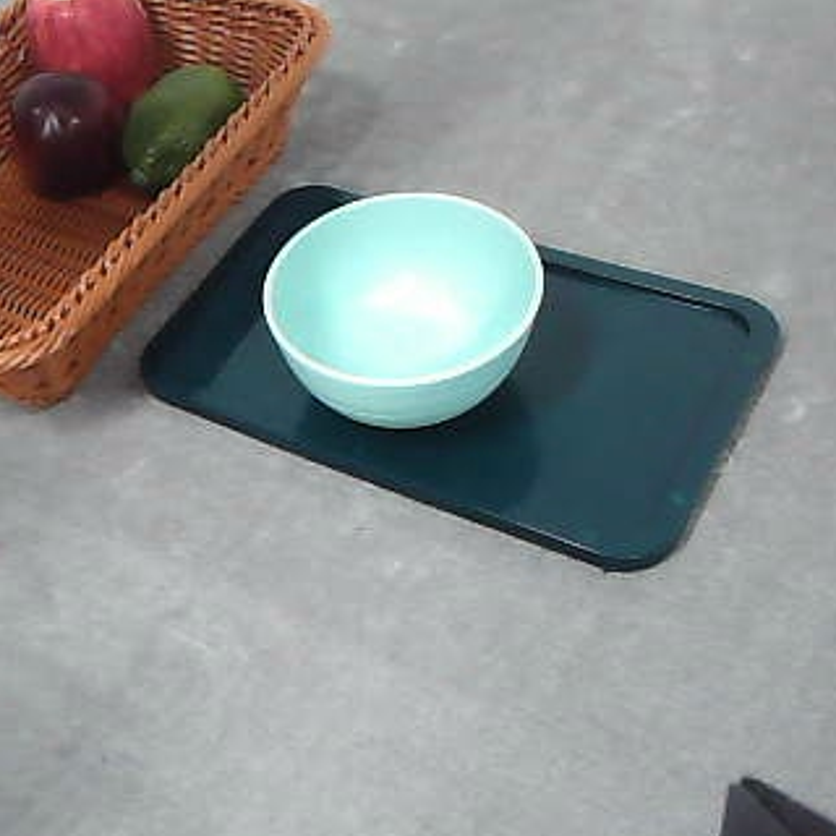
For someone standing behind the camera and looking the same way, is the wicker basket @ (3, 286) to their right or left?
Left.

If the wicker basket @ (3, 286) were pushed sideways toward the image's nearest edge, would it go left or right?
Left.

